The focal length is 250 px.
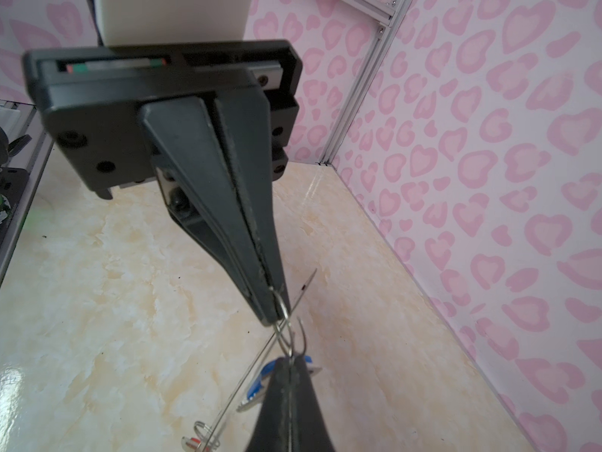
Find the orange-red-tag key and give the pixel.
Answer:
[193,443]

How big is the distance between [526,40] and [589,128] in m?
0.18

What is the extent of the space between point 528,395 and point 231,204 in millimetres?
634

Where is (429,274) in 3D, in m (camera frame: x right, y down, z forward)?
(0.300, 0.107, 0.613)

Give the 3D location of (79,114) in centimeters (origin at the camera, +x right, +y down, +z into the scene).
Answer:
(-6.8, -3.2, 7.4)

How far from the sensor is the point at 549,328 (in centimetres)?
44.3

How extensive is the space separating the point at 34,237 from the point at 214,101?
43.3cm

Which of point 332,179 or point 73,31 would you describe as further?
point 332,179

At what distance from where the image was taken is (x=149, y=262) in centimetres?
38.3

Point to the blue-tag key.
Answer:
[261,377]

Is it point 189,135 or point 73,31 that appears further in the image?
point 73,31

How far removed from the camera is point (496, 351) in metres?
0.50

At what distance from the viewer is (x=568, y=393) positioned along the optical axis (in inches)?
16.70

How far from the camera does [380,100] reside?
2.404 feet

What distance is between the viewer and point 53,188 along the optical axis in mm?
403

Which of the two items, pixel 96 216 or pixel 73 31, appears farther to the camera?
pixel 73 31

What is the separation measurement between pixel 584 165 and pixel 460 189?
0.572 ft

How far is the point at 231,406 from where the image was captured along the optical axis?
303 millimetres

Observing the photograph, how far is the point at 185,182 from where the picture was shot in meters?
0.08
